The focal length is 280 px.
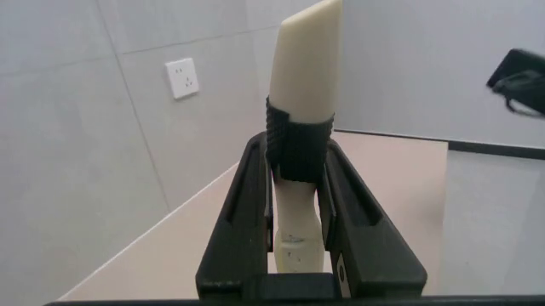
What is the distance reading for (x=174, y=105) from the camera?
691 millimetres

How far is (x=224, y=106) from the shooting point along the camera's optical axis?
0.862 meters

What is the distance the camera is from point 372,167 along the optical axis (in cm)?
84.8

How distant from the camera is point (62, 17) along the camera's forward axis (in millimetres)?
459

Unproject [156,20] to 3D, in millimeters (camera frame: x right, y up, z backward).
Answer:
(-257, 300, -610)

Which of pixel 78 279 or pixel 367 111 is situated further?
pixel 367 111

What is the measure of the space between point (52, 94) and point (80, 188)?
177mm

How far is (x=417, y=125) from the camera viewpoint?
2036mm

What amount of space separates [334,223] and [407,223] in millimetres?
626

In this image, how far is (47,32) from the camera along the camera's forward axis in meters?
0.445

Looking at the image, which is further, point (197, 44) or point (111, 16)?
point (197, 44)

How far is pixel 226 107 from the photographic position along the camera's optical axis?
875 mm

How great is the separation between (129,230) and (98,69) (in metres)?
0.354

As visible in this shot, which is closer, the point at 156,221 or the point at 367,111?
the point at 156,221

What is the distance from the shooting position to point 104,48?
20.69 inches

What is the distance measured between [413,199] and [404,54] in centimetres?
147.9

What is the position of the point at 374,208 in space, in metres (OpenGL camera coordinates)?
(0.030, -0.015, -0.080)
